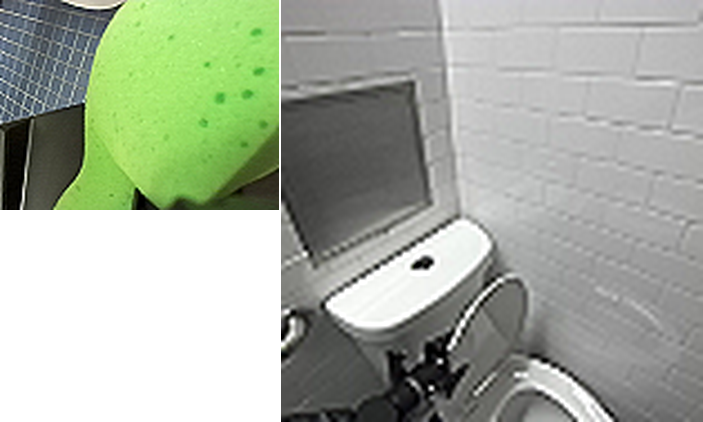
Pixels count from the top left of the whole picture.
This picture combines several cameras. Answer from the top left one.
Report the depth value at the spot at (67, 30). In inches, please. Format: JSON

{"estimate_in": 23.2}

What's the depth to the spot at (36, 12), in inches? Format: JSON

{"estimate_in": 25.4}

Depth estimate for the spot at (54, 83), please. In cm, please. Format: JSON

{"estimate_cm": 60.7}

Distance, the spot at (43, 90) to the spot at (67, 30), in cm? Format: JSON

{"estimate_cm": 21.3}

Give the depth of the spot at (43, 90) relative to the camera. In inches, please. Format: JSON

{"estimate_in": 24.6}

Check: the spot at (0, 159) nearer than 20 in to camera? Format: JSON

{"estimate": true}

